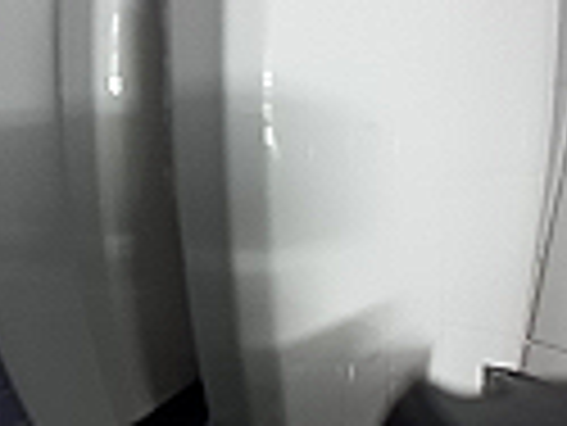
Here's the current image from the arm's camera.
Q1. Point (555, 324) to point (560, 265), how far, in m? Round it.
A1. 0.06 metres

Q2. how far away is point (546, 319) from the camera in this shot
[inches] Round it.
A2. 15 inches

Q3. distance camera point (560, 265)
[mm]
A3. 379 millimetres

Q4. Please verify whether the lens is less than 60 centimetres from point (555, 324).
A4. yes

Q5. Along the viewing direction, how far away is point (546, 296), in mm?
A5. 385 millimetres

